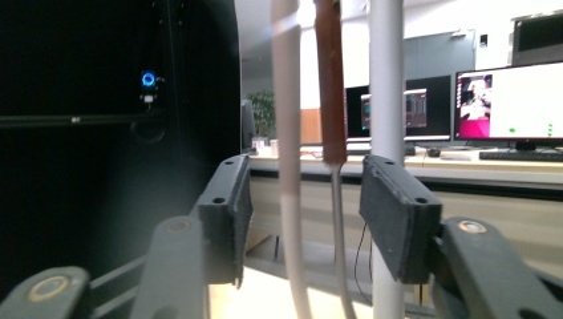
Is it the spot at 175,95 or the spot at 48,186 that's farther from the camera? Answer: spot at 175,95
Is it the spot at 110,201 or the spot at 44,36 that's farther from the camera? Answer: spot at 110,201
depth of the spot at 480,208
Answer in feet. Answer: 4.1
Can you tell how far the spot at 255,172 is from the camera in feet? Answer: 4.5
From the camera's point of view, is the spot at 81,141 more than 2 ft away? Answer: yes
